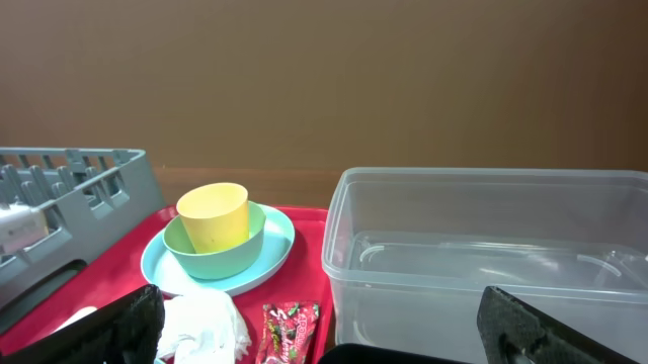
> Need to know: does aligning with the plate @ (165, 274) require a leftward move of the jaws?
Yep
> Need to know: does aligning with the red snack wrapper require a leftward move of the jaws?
Yep
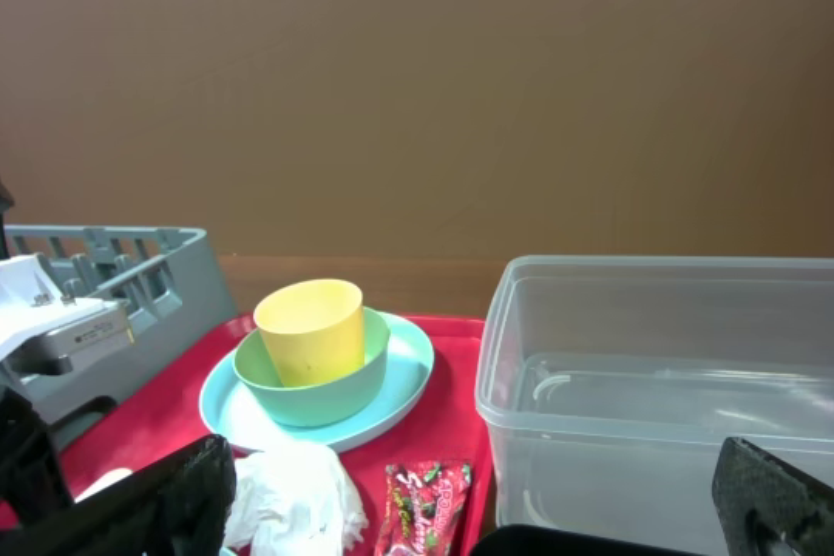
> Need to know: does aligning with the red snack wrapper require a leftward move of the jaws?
Yep
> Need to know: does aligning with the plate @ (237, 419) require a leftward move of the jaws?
Yep
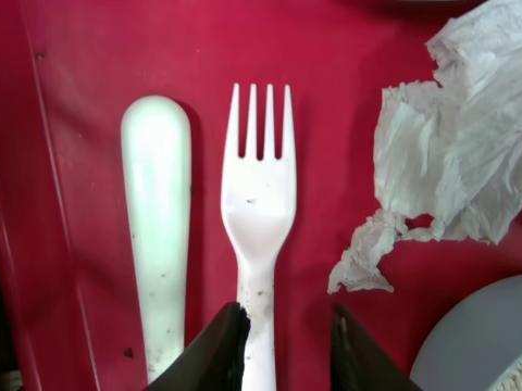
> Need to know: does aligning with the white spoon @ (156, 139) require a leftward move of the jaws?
Yep
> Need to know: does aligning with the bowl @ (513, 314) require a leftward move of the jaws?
Nope
